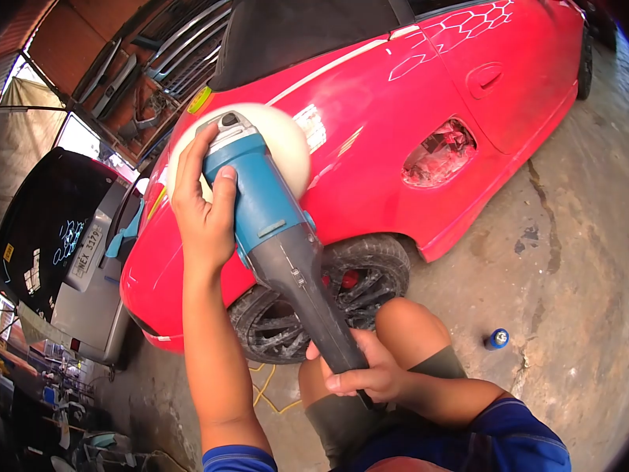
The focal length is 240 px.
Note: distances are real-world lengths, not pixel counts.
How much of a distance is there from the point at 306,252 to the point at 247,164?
0.371 feet

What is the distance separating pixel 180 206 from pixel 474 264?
41.24 inches

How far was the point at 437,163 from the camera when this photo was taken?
588 mm

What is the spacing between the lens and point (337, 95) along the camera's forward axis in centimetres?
39.9

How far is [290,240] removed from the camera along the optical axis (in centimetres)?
23.3

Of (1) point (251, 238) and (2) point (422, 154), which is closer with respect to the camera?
(1) point (251, 238)

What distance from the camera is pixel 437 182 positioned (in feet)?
1.861

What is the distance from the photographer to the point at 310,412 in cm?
53.5

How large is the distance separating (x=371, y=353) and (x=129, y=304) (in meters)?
0.911

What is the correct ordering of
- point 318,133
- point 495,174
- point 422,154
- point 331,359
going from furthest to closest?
point 495,174 > point 422,154 > point 318,133 > point 331,359

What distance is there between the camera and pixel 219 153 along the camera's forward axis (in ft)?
0.795

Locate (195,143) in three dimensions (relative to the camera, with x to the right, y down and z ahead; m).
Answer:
(-0.128, -0.101, 0.226)

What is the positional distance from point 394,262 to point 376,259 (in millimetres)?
78

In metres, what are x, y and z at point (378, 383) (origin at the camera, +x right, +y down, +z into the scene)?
(0.066, 0.152, 0.211)

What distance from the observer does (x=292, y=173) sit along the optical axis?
372 millimetres

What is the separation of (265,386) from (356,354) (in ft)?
3.507

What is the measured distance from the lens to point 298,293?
0.228 m

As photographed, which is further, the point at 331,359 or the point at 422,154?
the point at 422,154

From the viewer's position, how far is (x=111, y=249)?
72.5 centimetres

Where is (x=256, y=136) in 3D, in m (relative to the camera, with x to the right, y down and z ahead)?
(-0.066, -0.112, 0.253)

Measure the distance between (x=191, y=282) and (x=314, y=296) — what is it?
0.465 ft

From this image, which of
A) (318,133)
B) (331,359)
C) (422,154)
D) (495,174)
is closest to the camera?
(331,359)
